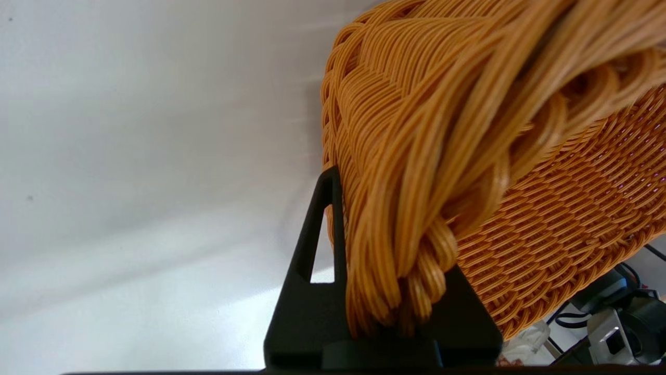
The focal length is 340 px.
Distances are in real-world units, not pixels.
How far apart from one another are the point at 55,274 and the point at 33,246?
0.021 metres

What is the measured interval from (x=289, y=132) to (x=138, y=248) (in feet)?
0.328

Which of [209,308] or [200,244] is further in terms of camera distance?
[209,308]

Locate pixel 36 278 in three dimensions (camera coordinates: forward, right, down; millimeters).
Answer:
(160, -145, 42)

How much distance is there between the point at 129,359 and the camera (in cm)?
22.6

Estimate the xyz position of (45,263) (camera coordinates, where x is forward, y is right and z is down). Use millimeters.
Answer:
(157, -139, 34)

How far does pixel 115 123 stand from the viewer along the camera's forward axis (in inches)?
5.24

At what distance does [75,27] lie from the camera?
0.360 feet

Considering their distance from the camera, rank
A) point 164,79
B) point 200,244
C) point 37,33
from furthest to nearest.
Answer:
point 200,244 → point 164,79 → point 37,33

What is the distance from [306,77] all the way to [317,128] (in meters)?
0.030

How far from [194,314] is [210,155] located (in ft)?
0.416

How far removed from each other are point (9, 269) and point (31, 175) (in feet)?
0.176

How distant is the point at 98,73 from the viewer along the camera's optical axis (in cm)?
12.0

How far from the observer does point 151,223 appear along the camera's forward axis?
0.554ft

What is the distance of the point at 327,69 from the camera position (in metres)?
0.158

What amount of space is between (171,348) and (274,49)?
8.65 inches

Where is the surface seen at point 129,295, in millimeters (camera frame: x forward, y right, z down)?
(192, -120, 60)

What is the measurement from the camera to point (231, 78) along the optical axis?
14.2 centimetres

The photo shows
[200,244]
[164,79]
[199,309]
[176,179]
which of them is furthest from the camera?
[199,309]

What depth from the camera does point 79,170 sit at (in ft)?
0.452

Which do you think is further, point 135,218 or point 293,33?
point 135,218

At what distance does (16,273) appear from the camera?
0.505ft

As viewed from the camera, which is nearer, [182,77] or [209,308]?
[182,77]
